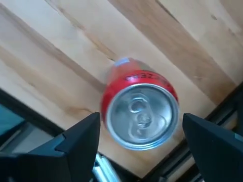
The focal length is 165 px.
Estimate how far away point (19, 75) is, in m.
0.222
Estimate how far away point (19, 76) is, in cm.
22.3
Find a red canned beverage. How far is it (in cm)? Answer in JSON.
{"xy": [139, 116], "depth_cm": 12.1}
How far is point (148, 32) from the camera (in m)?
0.221
